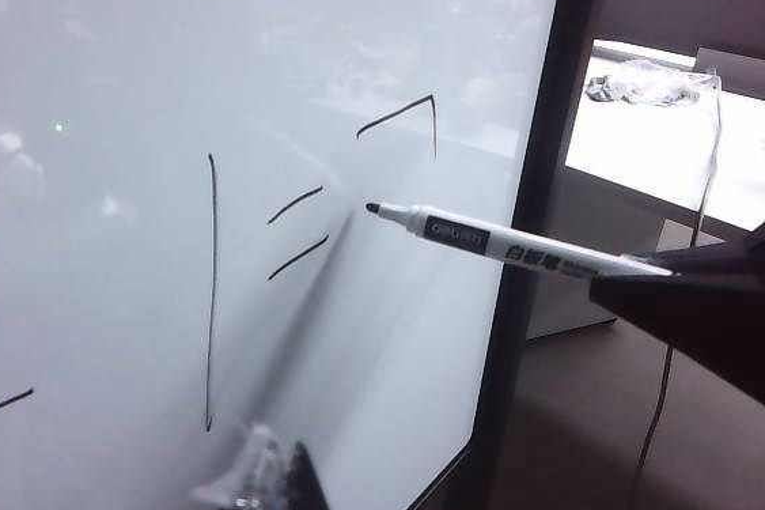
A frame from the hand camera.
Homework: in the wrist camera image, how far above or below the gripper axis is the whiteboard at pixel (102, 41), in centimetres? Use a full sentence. In the wrist camera image, the vertical offset of the whiteboard from the gripper's pointing line is 3.9 centimetres up.
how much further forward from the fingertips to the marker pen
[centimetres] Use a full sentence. The remaining forward travel before the fingers are even with the marker pen is 16.6 centimetres.
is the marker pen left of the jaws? Nope
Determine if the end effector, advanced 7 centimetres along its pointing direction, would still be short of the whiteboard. Yep
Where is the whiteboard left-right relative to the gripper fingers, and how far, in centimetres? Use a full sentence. The sideways correction needed to align the end effector with the whiteboard is 5.9 centimetres to the left.
